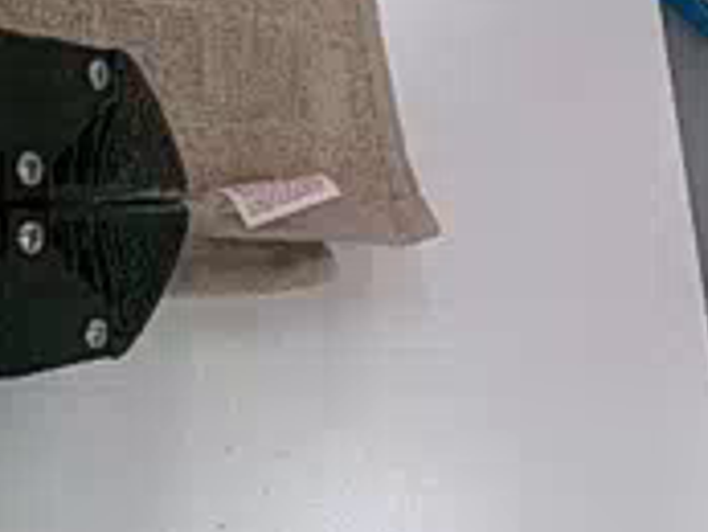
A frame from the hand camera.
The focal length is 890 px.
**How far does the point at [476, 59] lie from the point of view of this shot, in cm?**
31.7 cm

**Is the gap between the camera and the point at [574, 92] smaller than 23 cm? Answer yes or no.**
No

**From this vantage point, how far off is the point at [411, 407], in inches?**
10.5 in

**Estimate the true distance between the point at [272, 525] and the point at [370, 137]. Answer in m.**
0.114 m

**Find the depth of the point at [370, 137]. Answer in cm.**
27.2 cm

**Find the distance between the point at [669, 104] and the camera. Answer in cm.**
38.8 cm

